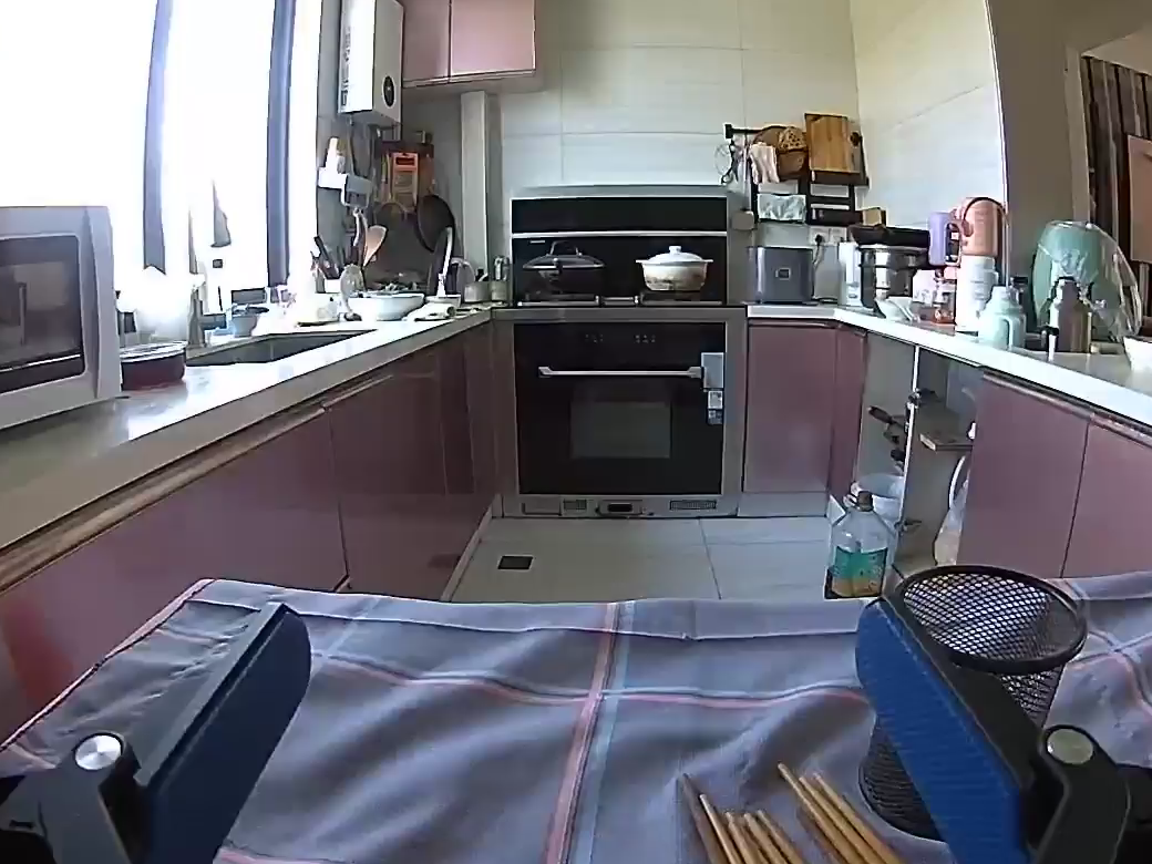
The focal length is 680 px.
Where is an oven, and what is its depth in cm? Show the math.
Location: (628, 399)
Edge pixels: (513, 412), (743, 409)
Size in pixels = sqrt((743 - 513)**2 + (412 - 409)**2) = 230 px
Real size ~ 83.2 cm
Depth = focal length * real size / size in pixels = 680 * 83.2 / 230 = 246.0 cm
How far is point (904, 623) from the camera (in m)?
0.093
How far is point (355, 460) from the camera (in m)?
1.170
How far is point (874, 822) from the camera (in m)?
0.236
